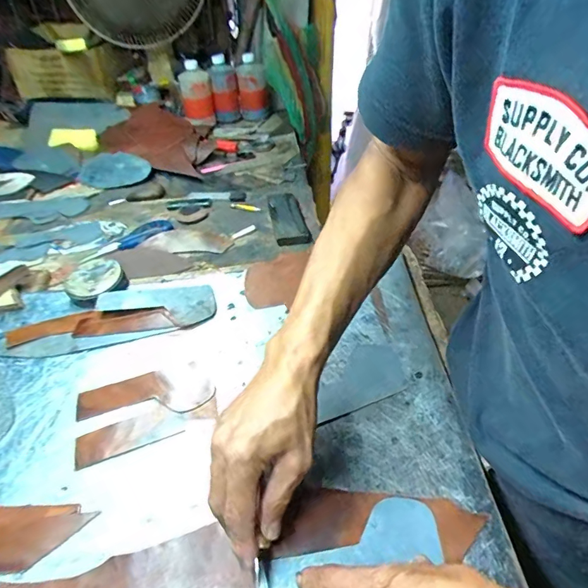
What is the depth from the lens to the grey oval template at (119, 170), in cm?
91.7
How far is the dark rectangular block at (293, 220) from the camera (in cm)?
72.3
